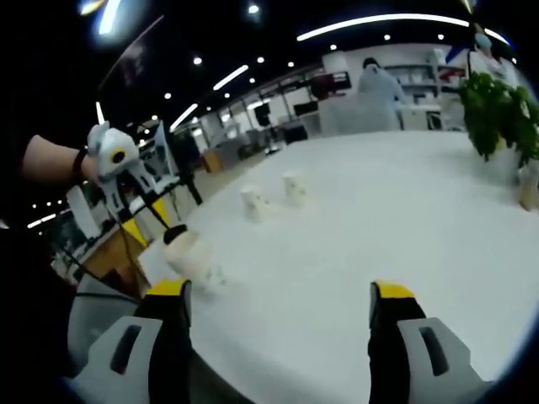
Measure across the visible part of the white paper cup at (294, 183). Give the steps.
Real size ≈ 7.8 cm
Edges: (294, 172), (294, 204)
Size in the image = 204 − 172 = 32 px
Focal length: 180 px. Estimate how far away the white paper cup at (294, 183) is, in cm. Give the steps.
Distance = focal length × real size ÷ size in the image = 180 × 7.8 ÷ 32 = 43.9 cm
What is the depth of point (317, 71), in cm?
399.6
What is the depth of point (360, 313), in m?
0.168
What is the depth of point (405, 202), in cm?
30.5
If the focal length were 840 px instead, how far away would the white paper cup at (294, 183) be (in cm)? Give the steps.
Distance = focal length × real size ÷ size in the image = 840 × 7.8 ÷ 32 = 204.8 cm
